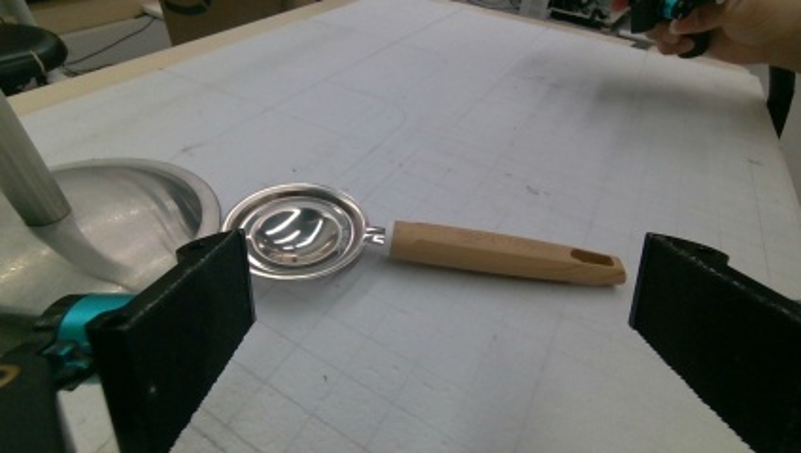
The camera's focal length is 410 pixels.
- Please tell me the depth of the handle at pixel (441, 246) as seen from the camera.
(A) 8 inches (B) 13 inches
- (A)
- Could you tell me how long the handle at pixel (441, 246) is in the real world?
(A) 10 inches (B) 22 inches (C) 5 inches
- (C)
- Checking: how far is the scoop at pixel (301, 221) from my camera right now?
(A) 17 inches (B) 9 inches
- (B)
